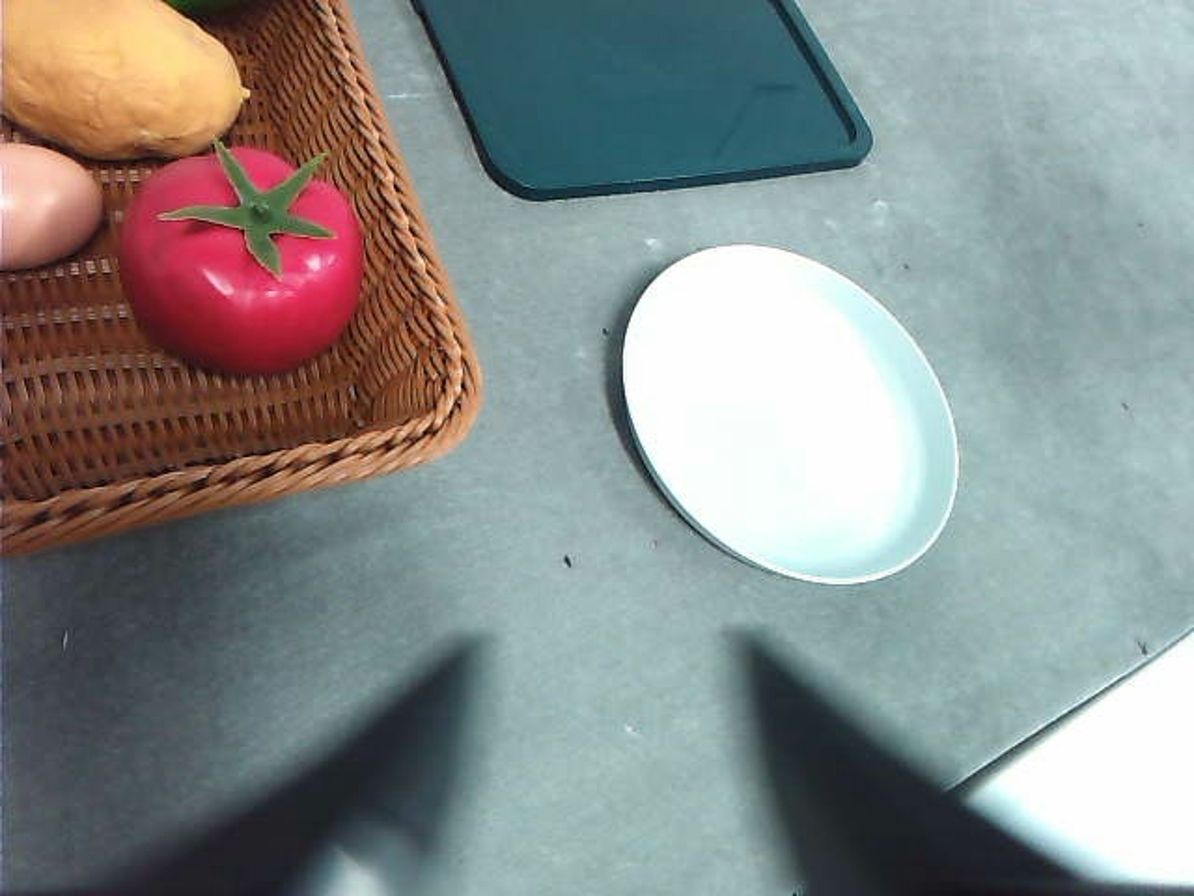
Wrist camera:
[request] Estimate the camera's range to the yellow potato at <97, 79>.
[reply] roughly 30.8 cm
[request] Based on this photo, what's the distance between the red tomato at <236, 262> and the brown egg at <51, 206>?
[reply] roughly 8.3 cm
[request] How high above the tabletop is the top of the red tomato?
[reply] roughly 8.1 cm
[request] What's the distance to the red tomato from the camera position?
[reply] roughly 28.0 cm
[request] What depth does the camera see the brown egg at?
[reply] roughly 30.2 cm
